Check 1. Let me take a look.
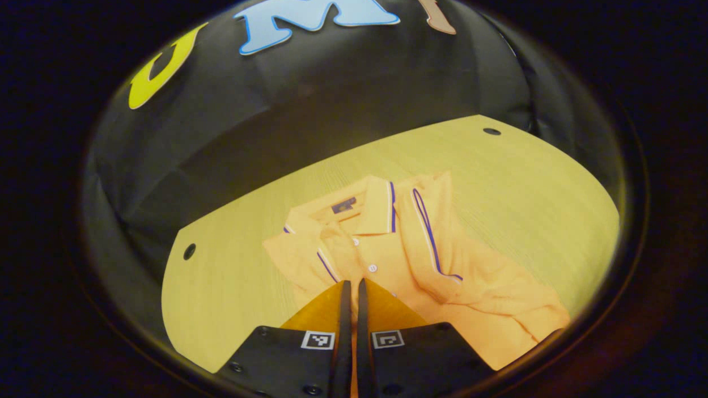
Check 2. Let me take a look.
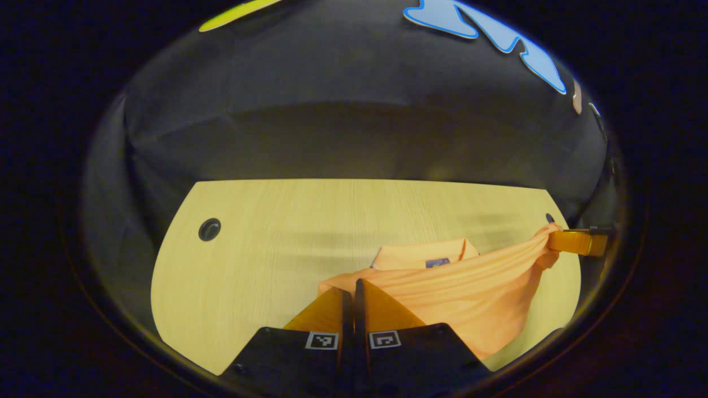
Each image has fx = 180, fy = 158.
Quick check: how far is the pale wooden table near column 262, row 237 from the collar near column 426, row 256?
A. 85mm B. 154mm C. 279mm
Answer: C.
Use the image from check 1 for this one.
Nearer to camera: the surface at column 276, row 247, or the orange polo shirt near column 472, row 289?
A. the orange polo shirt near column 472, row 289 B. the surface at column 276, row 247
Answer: A.
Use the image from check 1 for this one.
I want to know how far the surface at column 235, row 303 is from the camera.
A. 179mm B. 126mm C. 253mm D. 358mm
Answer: A.
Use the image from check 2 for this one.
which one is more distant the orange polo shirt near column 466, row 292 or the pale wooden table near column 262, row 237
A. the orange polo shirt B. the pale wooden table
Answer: B.
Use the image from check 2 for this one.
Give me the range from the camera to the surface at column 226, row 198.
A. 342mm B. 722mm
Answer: A.
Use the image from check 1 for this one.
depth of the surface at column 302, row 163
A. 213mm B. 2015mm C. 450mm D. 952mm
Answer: C.
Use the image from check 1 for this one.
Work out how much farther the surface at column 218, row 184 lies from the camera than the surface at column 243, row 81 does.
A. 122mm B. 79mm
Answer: A.
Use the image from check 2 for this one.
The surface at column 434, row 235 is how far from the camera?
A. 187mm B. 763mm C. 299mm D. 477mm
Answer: C.
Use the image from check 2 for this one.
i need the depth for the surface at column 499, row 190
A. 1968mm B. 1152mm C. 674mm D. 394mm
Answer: D.
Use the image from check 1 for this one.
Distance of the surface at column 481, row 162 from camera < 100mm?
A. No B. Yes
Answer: A.
